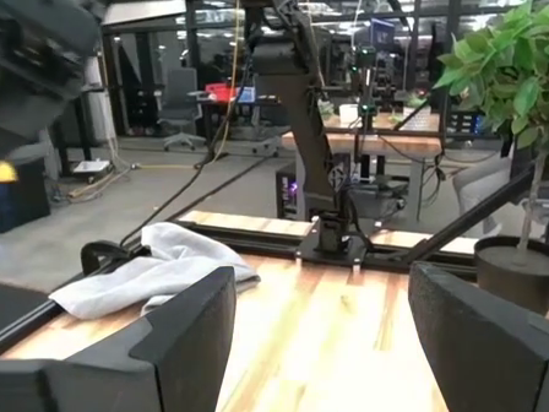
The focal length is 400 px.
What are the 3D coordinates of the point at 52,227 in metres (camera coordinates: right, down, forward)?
(-1.842, 0.179, 3.308)

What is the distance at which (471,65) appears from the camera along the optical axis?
1.559 feet

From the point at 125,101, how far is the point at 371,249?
223.20 inches

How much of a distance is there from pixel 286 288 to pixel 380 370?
0.742 feet

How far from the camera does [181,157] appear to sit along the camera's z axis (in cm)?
546.4

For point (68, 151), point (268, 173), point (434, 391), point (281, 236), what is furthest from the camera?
point (68, 151)

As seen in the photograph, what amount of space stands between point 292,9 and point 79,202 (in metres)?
3.899

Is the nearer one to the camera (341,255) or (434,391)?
(434,391)

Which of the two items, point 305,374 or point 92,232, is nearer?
point 305,374

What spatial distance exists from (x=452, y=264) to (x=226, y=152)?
4.792m

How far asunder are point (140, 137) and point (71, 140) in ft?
4.055

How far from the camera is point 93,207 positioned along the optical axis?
3.738 m

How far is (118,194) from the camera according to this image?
4081mm

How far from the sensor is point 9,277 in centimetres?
251.0

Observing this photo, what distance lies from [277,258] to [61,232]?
2.984m

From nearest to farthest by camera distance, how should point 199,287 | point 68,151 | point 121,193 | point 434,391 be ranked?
1. point 199,287
2. point 434,391
3. point 121,193
4. point 68,151

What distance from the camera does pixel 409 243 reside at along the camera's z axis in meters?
0.792

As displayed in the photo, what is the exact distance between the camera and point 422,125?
1.992 m

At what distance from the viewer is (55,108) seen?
28.3 centimetres

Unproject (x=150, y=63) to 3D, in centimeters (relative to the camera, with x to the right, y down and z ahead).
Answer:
(-169.2, -194.2, 545.4)

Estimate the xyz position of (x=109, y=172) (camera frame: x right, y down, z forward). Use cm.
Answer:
(-192.7, -39.3, 468.2)

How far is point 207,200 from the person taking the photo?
3.690 meters

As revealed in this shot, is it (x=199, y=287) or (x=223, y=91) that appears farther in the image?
(x=223, y=91)
